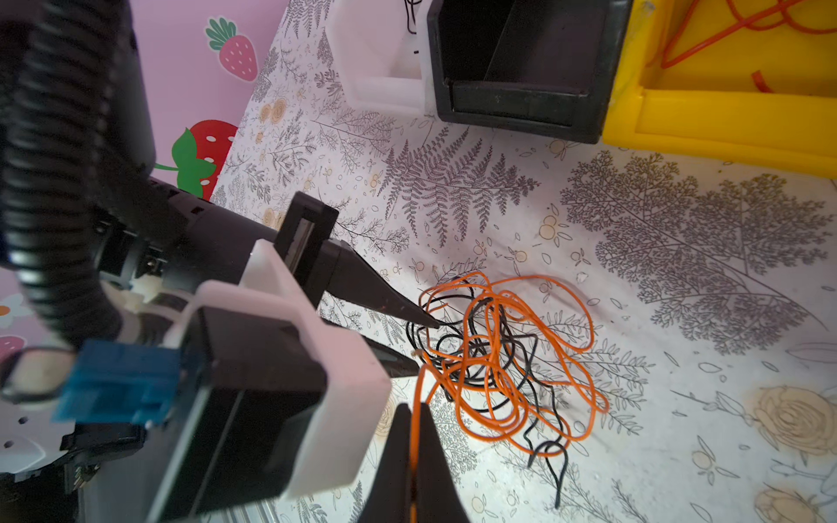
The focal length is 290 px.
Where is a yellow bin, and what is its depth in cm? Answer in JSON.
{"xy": [693, 107], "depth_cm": 14.1}
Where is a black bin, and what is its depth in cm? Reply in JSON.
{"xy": [524, 59], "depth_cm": 23.8}
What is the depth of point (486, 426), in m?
0.192
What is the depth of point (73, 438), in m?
0.302
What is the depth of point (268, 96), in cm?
47.8
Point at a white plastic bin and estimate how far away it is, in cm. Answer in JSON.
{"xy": [385, 84], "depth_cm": 26.3}
